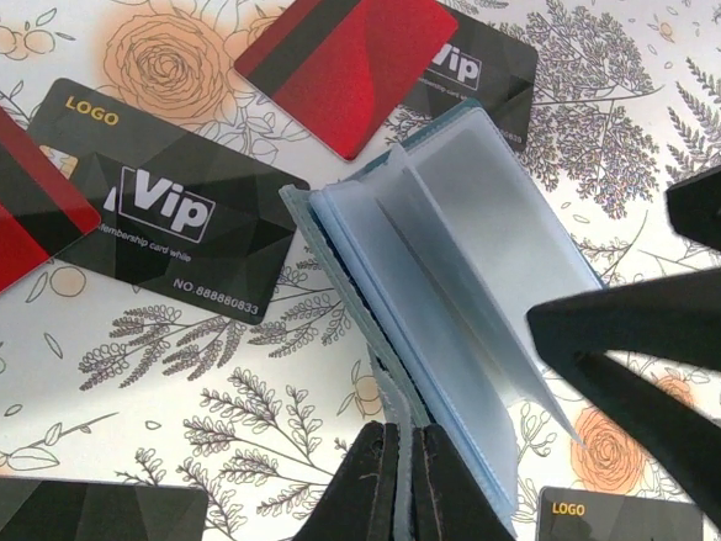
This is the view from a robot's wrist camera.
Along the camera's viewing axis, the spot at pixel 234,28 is 19 cm out.
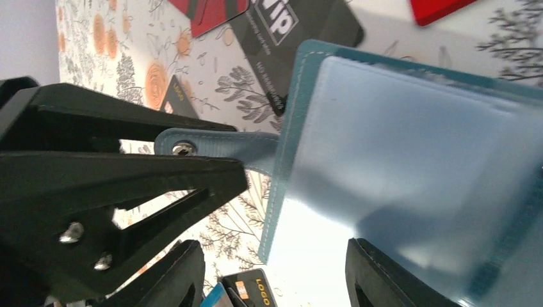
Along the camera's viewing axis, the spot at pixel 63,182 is 8 cm out.
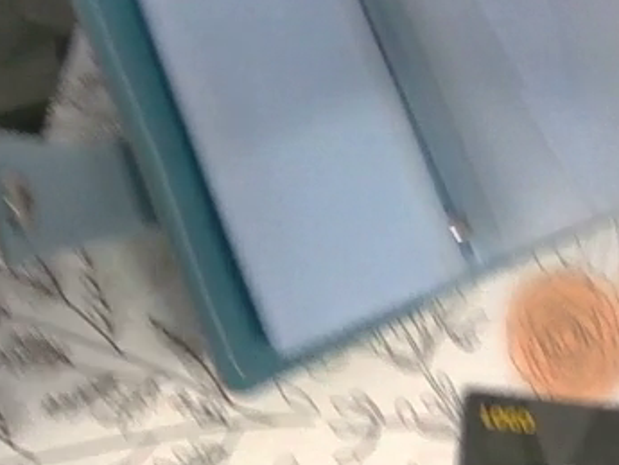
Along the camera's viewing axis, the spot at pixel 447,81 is 20 cm out.
